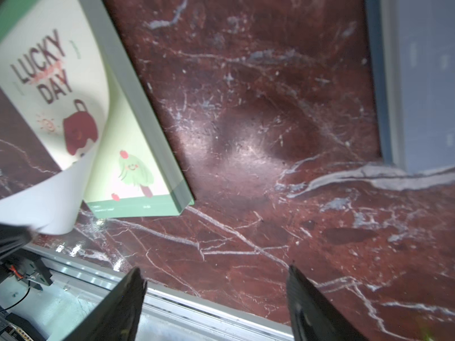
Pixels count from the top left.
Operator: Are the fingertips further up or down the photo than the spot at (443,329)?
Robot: In the photo, the fingertips appear further up.
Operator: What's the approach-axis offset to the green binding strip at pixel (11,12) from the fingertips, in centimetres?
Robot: Around 6.3 cm to go.
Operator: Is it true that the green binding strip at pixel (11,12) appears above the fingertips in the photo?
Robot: Yes.
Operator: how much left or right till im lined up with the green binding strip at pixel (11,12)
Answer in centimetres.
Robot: Around 10.9 cm to the left.
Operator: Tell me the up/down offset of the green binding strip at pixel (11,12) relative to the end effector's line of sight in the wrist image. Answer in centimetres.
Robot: Offset is 11.2 cm up.
